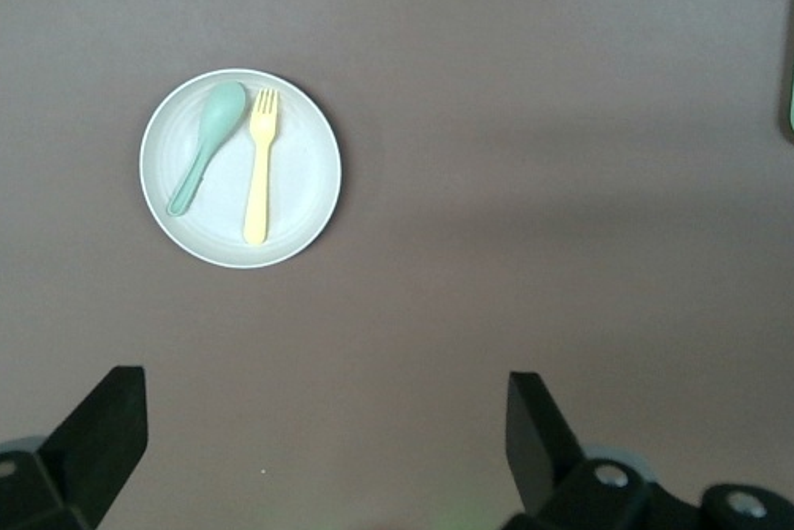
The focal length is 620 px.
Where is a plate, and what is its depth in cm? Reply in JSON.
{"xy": [304, 151], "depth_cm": 61.9}
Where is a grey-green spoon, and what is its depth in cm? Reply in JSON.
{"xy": [226, 100], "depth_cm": 59.3}
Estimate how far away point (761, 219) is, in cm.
62.4
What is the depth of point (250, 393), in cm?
66.9
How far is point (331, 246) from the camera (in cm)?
63.9
